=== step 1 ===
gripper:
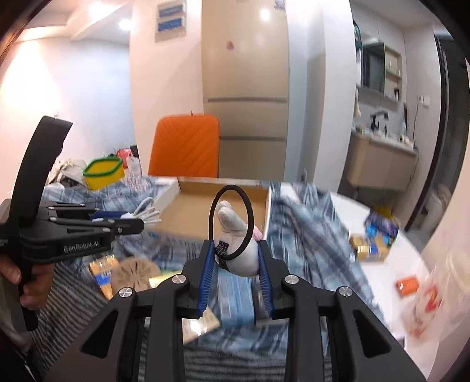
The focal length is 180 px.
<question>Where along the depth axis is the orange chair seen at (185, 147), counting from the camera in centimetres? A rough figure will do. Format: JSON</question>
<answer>{"answer_cm": 72}</answer>
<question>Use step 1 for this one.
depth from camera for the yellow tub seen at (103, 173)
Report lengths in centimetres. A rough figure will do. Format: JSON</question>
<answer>{"answer_cm": 42}</answer>
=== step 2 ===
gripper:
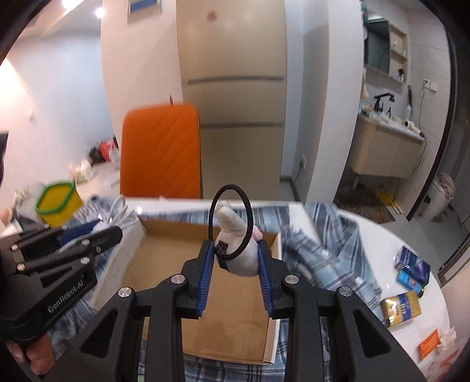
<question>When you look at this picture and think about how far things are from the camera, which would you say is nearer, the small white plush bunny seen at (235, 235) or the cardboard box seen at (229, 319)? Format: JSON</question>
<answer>{"answer": "small white plush bunny"}</answer>
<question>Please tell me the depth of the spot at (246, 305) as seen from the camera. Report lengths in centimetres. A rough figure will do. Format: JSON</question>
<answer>{"answer_cm": 21}</answer>
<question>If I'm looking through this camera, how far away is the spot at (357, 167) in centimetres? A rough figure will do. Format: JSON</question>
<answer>{"answer_cm": 108}</answer>
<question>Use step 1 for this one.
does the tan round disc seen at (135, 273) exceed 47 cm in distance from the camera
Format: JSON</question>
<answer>{"answer": false}</answer>
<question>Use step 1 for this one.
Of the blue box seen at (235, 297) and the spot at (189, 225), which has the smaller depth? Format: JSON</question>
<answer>{"answer": "blue box seen at (235, 297)"}</answer>
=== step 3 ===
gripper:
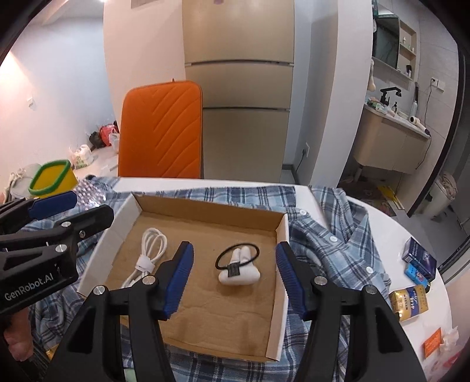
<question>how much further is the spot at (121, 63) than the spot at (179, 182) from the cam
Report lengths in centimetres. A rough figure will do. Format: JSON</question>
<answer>{"answer_cm": 60}</answer>
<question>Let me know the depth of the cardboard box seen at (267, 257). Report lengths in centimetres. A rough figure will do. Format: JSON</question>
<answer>{"answer_cm": 23}</answer>
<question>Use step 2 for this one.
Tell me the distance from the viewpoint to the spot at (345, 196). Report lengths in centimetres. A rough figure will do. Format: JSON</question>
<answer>{"answer_cm": 150}</answer>
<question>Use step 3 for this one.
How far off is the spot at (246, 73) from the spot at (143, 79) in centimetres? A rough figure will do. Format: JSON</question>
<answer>{"answer_cm": 98}</answer>
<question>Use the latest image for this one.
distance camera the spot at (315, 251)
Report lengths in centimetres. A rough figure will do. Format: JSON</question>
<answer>{"answer_cm": 21}</answer>
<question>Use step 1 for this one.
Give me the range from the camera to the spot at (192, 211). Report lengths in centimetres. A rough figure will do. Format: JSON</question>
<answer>{"answer_cm": 40}</answer>
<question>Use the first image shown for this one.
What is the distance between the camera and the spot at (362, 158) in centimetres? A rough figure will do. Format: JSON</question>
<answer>{"answer_cm": 108}</answer>
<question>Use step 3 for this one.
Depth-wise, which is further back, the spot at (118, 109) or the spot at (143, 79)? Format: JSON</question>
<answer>{"answer": "spot at (118, 109)"}</answer>
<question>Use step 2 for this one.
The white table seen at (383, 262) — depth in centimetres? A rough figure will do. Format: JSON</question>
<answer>{"answer_cm": 24}</answer>
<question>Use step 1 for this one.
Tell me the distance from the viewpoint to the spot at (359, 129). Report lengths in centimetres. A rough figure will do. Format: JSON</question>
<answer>{"answer_cm": 102}</answer>
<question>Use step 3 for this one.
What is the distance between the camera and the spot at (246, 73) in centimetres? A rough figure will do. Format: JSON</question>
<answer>{"answer_cm": 69}</answer>
